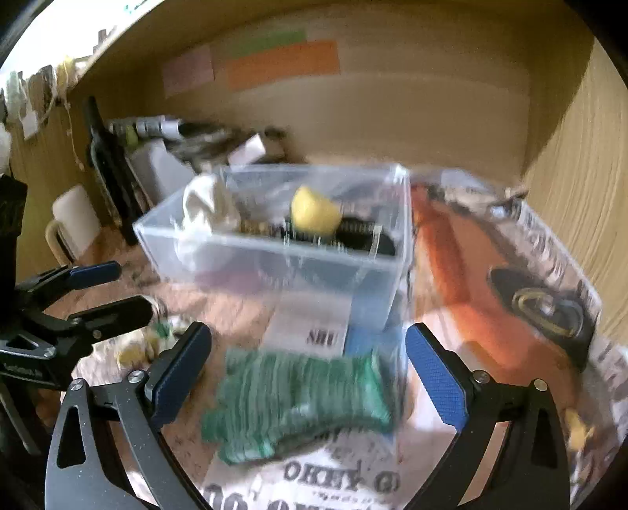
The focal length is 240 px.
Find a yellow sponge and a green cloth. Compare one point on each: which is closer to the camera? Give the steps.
Yellow sponge: at (314, 215), depth ~ 20.2 cm
Green cloth: at (278, 401), depth ~ 11.9 cm
Compare the depths: 11.9 < 20.2
Closer to the camera: green cloth
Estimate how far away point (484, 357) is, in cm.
13.2
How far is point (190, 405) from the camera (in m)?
0.136
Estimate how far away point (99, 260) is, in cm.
31.9
